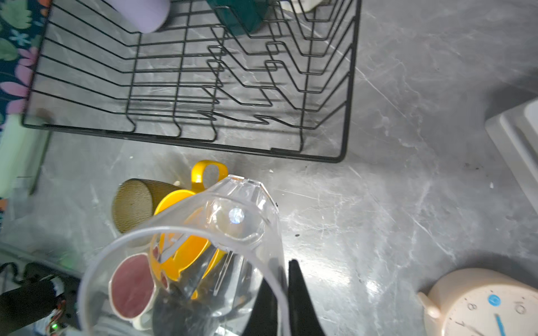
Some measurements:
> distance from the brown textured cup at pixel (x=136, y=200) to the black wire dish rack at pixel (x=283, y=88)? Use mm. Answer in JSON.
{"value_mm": 262}
